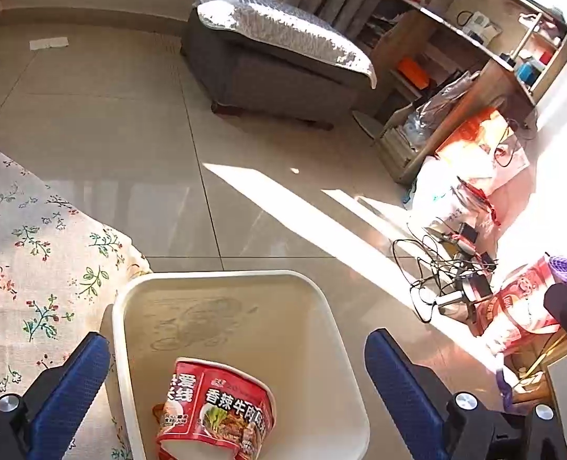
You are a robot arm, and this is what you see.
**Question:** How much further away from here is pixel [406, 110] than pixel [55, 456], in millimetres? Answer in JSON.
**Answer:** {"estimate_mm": 1237}

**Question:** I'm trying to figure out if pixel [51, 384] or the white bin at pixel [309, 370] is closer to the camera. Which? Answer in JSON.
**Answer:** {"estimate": "pixel [51, 384]"}

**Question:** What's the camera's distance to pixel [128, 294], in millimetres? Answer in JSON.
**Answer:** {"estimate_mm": 249}

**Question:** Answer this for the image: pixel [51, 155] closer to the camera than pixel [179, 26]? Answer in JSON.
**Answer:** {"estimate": true}

